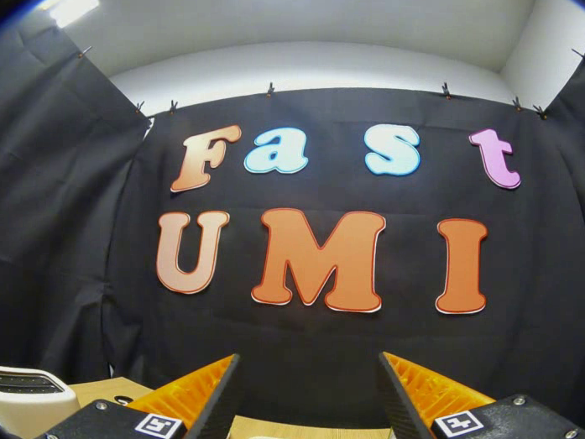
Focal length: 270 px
Has pixel column 368, row 107 got more than 20 inches of space between it and the camera? Reply YES or NO.
Answer: YES
Has pixel column 423, row 271 got more than 15 inches of space between it and the camera? Reply YES or NO.
Answer: YES
Has pixel column 451, row 86 got more than 26 inches of space between it and the camera? Reply YES or NO.
Answer: YES
